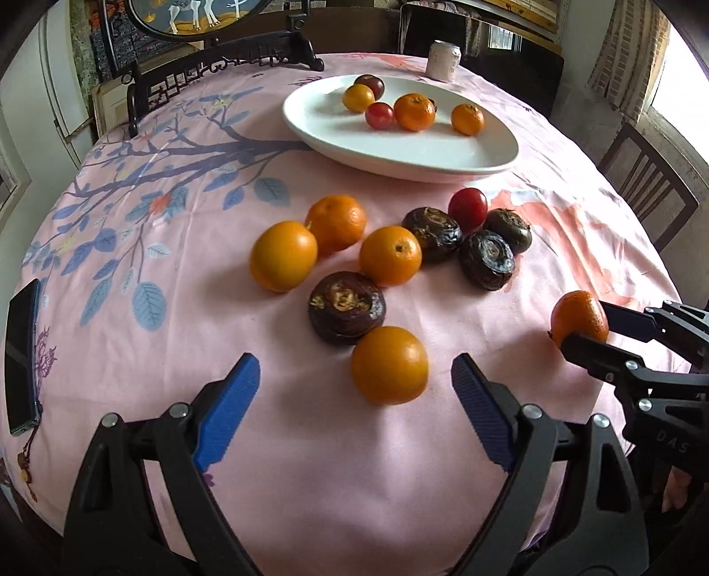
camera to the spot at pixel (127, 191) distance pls 212 millimetres
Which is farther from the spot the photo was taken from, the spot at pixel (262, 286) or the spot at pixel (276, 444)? The spot at pixel (262, 286)
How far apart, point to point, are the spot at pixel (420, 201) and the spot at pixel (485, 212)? 53 millimetres
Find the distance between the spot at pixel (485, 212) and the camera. 181 millimetres
